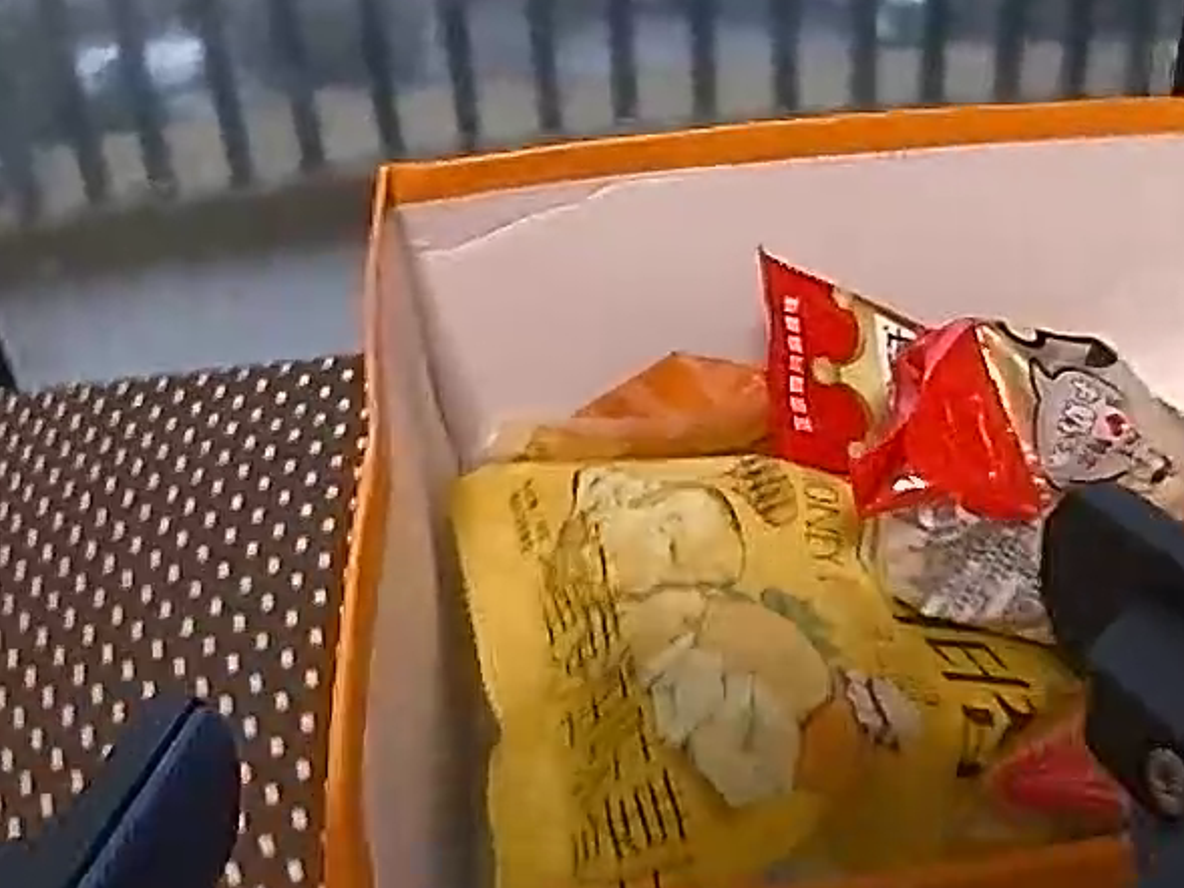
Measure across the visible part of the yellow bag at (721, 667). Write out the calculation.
Real size ≈ 11.8 cm
Edge pixels: (487, 695), (1002, 634)
Size in pixels = sqrt((1002 - 487)^2 + (695 - 634)^2) = 519 px
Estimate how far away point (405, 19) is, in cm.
59.6
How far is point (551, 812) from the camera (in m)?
0.23
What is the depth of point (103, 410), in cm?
44.7
